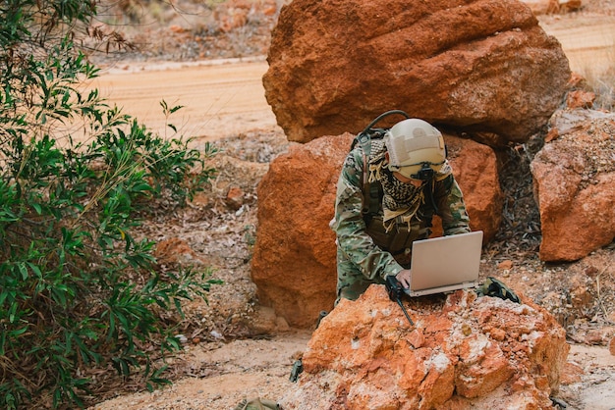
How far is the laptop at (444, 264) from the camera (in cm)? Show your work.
Endpoints: (405, 292), (482, 231)
Physical size ~ 37.1 cm
Apparent size = sqrt((482 - 405)**2 + (292 - 231)**2) = 98 px
Focal length ~ 820 px
Depth = focal length * physical size / apparent size = 820 * 37.1 / 98 = 310.4 cm
